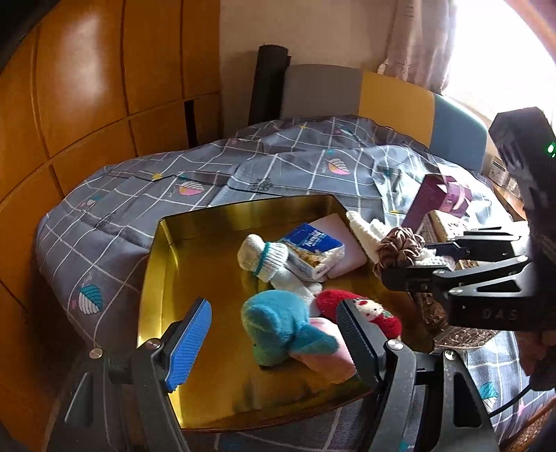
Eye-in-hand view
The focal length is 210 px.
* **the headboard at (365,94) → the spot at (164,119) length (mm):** 968
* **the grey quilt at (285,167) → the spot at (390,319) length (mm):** 413
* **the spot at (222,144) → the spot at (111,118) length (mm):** 490
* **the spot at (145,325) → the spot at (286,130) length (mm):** 689
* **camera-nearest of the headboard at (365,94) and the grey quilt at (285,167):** grey quilt
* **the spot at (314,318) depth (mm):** 184
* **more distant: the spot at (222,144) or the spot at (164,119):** spot at (164,119)
